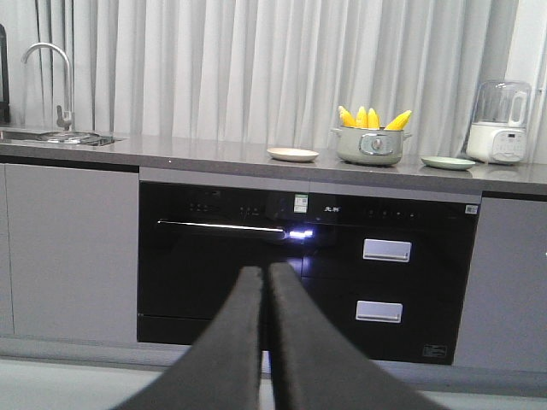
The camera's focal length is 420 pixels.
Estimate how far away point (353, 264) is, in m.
1.488
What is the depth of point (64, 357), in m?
1.563
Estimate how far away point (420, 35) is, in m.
1.907
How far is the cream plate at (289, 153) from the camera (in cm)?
148.3
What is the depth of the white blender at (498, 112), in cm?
178.8
